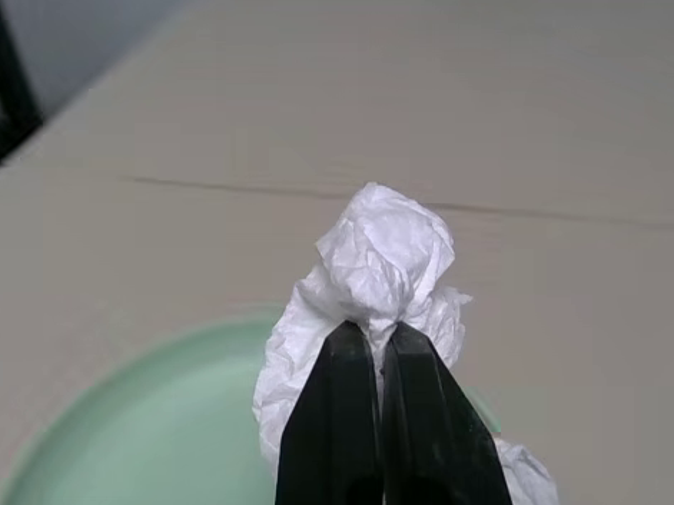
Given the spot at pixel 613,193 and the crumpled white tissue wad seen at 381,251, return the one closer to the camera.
The crumpled white tissue wad seen at 381,251.

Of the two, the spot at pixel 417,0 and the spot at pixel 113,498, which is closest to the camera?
The spot at pixel 113,498.

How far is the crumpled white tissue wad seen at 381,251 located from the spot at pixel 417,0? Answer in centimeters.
70.3 cm.

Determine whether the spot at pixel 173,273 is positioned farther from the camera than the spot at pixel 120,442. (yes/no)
Yes.

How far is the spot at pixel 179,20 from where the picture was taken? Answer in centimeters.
71.1 cm.

